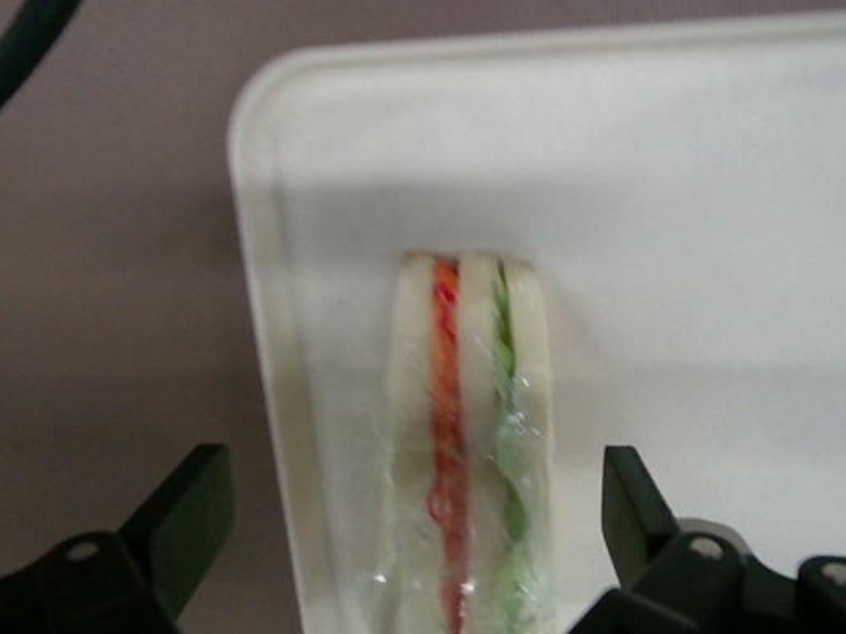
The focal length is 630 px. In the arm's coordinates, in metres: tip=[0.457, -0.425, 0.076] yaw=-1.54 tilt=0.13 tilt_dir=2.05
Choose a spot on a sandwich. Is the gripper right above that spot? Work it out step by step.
Sandwich: pixel (467, 512)
Going straight down, the gripper lands at: (440, 401)
Offset right in the image ≈ 0.009 m
Offset up in the image ≈ -0.029 m
Image right, in the arm's axes = (cos(yaw), sin(yaw)) = (cos(-1.54), sin(-1.54)) = (0.031, -1.000)
Image up, in the arm's axes = (-sin(yaw), cos(yaw)) = (1.000, 0.031)
Move = offset right · image right + offset up · image up = 0.009 · (0.031, -1.000) + (-0.029) · (1.000, 0.031) = (-0.029, -0.010) m
Target = tip + move = (0.457, -0.425) + (-0.029, -0.010) = (0.428, -0.435) m
Distance to move = √((-0.029)² + (-0.010)²) = 0.031 m
Lined up (within 0.02 m)? 0.031 ≥ 0.02, so no
